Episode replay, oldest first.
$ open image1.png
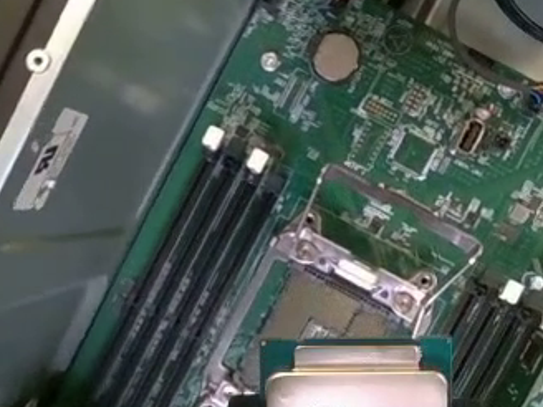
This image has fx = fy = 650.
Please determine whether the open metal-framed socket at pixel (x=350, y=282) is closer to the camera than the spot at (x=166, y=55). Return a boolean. False
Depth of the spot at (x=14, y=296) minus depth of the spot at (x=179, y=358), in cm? -8.3
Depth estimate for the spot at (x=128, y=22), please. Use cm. 17.1
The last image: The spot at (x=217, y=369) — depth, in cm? 28.2
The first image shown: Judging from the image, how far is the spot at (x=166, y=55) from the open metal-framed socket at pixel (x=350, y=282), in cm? 11.9
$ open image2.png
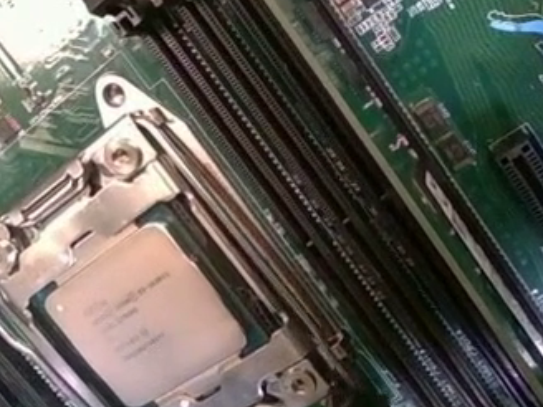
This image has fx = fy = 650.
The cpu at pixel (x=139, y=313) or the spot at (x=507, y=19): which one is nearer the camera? spot at (x=507, y=19)
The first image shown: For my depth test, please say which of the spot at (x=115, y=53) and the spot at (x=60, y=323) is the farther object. spot at (x=60, y=323)
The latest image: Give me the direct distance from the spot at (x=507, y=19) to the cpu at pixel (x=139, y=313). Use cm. 10.7
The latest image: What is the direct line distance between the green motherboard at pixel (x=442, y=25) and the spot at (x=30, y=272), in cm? 11.5
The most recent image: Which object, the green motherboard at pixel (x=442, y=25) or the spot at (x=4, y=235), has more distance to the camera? spot at (x=4, y=235)
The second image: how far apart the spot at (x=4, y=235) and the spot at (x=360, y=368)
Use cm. 9.6
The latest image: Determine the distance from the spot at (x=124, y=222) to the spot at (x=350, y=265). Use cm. 5.4
